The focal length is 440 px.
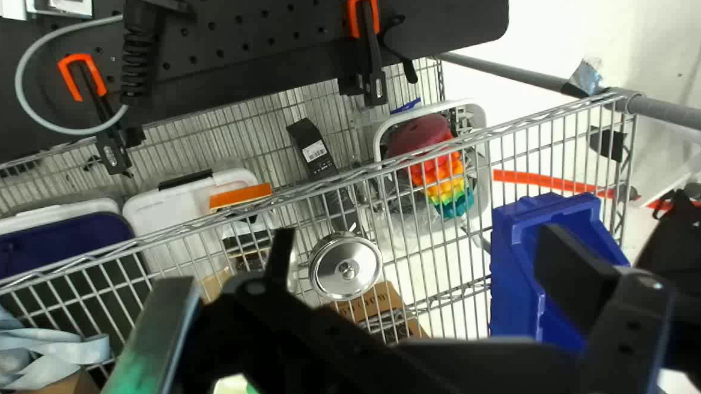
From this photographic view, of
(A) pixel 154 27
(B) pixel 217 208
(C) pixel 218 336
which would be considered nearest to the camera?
(C) pixel 218 336

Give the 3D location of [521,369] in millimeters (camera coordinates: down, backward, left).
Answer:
(35, -90, -34)

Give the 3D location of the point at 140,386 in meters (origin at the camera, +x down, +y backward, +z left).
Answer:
(0.036, -0.082, 0.039)

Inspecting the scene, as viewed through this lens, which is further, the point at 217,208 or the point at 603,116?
the point at 217,208

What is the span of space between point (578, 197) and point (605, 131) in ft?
0.529

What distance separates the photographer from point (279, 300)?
0.364 ft

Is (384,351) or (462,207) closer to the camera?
(384,351)

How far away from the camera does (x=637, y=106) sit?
0.641 m

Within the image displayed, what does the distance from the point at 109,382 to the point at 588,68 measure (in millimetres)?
755

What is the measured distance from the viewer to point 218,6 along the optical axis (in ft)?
1.379

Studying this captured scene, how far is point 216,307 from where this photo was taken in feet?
0.376

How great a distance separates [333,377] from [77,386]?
60.9 cm

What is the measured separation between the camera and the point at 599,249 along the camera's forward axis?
60.6 centimetres

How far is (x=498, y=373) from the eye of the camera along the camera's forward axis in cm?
8.9

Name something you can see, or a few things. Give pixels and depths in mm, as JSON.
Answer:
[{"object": "black perforated board", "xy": [273, 34], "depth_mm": 444}]

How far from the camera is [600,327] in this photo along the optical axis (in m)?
0.094

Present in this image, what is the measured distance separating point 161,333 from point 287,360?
2.9cm

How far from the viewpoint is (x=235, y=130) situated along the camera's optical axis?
114.2 centimetres
